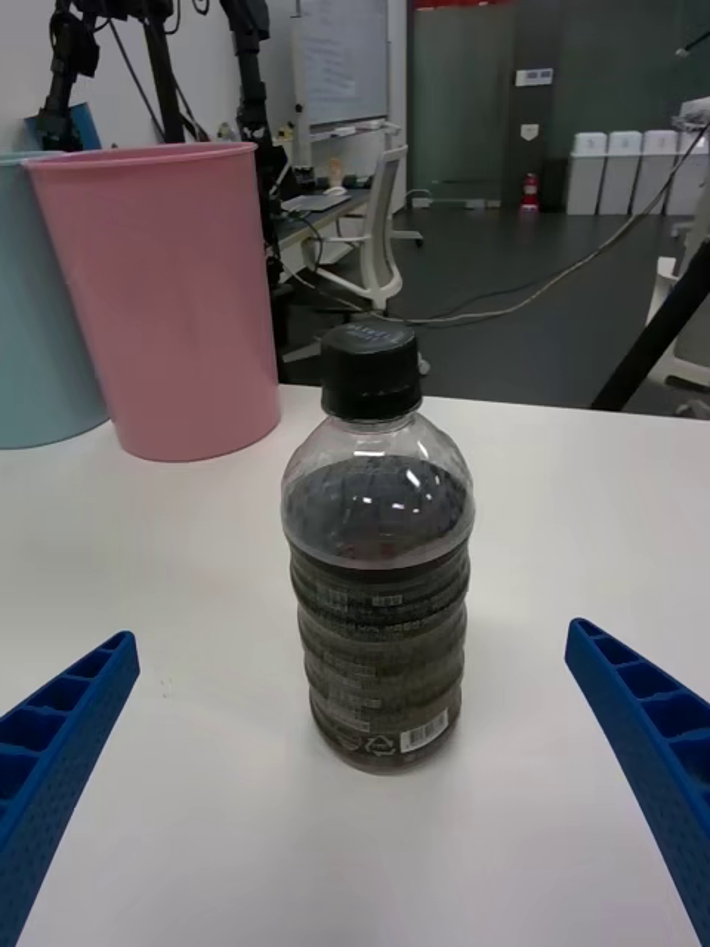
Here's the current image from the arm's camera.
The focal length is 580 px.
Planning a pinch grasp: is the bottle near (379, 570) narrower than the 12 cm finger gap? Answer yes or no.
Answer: yes
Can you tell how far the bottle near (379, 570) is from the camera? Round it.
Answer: 18 cm
